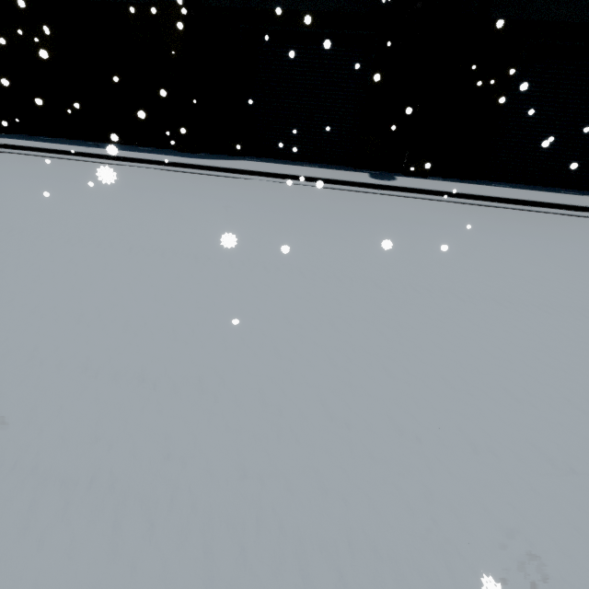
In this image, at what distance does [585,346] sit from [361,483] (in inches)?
151

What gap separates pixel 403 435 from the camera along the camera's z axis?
106 inches

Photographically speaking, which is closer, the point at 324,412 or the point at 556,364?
the point at 324,412

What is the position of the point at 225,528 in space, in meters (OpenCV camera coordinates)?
(-0.47, 1.60, 2.01)

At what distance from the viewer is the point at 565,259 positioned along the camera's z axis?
21.1ft

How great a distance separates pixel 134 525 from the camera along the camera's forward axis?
1.99 meters

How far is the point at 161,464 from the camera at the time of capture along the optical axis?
2.33m

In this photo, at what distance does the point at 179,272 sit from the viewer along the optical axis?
15.9ft

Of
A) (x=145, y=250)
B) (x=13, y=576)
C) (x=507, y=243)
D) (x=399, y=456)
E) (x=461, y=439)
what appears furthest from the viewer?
(x=507, y=243)

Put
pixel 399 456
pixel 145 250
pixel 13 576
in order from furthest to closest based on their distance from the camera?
1. pixel 145 250
2. pixel 399 456
3. pixel 13 576

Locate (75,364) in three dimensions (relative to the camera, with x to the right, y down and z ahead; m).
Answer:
(-2.31, 0.74, 3.11)

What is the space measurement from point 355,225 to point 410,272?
244 cm

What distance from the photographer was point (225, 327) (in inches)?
148

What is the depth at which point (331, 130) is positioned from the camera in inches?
493

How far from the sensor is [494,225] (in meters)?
8.15

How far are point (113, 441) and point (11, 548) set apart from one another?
761mm

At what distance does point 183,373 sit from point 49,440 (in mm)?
1149

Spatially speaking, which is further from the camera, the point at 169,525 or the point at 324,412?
the point at 324,412

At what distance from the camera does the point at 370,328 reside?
3953 millimetres

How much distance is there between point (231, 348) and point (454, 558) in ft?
8.52

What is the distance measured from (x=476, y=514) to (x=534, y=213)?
10.7m

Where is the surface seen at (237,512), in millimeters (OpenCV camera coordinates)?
(-402, 1545, 2090)

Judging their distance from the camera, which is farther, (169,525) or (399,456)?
(399,456)
